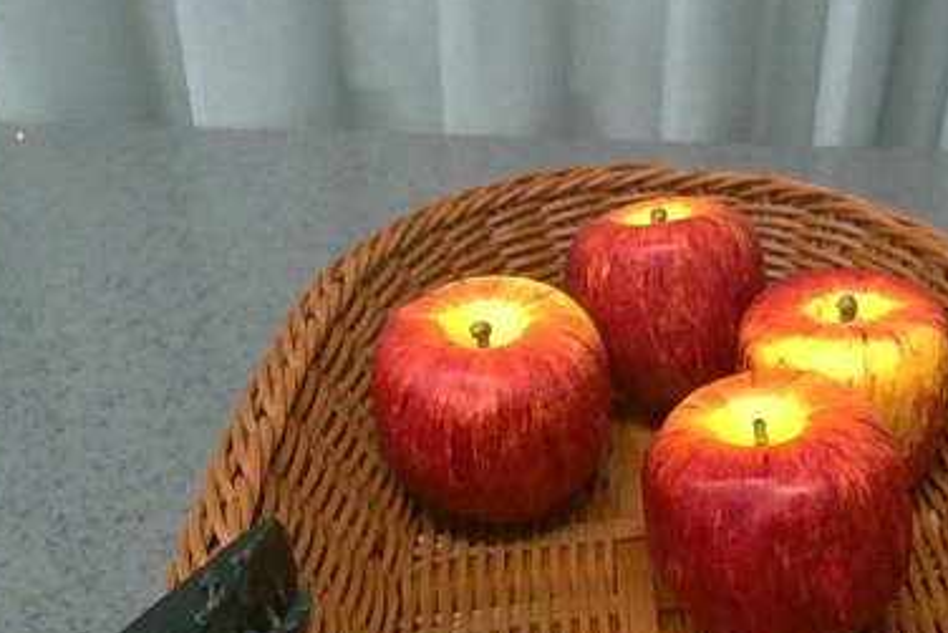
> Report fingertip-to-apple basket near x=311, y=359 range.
Looks like 0.218 meters.
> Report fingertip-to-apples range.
Looks like 0.142 meters.
